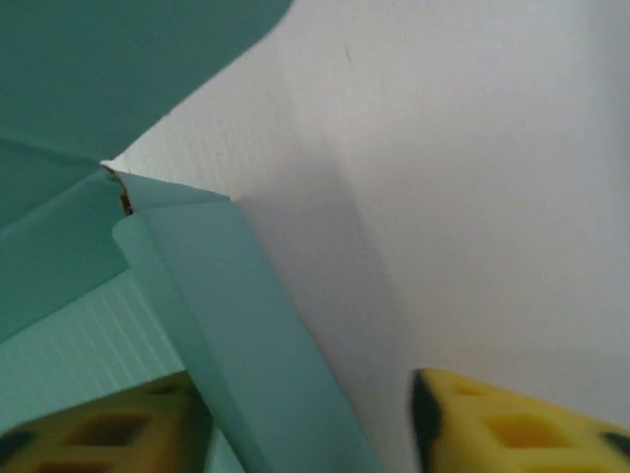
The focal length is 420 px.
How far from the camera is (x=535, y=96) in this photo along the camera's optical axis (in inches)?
3.94

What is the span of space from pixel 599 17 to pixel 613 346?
0.079 metres

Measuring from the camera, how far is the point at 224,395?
2.74 inches

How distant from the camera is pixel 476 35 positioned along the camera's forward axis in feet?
0.328

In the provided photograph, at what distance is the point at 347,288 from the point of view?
0.352ft

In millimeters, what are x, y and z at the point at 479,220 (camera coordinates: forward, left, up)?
(103, -40, 4)

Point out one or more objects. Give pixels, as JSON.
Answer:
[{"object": "teal wall", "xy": [250, 331]}]

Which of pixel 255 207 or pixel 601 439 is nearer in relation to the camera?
pixel 601 439

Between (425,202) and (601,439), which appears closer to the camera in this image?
(601,439)

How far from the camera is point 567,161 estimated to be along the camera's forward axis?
100mm

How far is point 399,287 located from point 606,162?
58mm

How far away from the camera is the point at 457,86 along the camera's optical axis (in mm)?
101

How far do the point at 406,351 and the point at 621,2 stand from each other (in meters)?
0.097

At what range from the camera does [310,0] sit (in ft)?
0.337

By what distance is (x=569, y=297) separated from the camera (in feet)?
0.337

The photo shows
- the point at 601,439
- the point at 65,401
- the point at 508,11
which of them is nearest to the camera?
the point at 601,439

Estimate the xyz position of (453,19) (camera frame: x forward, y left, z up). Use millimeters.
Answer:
(100, -33, 52)

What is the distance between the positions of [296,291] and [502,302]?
0.168 feet
